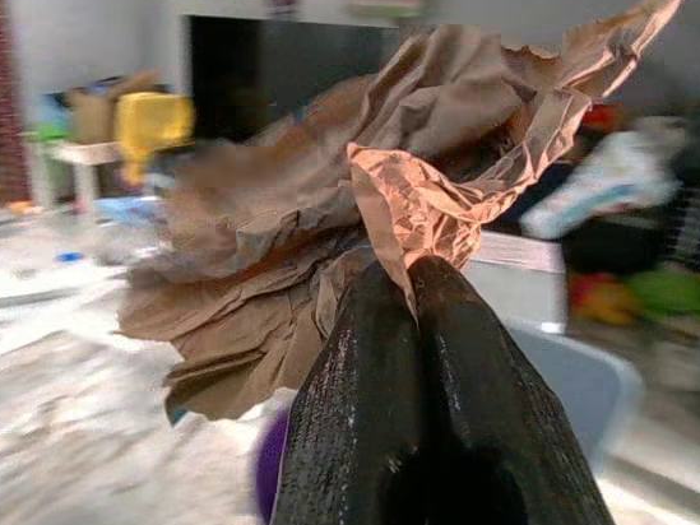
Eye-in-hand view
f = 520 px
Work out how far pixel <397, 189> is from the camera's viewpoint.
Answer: 3.3 in
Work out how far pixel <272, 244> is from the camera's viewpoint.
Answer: 5.2 in
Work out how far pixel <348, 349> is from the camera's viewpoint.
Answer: 2.6 in
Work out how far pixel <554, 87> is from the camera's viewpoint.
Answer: 4.6 in
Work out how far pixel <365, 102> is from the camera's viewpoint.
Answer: 5.5 in
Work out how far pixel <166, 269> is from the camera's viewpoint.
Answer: 5.4 in
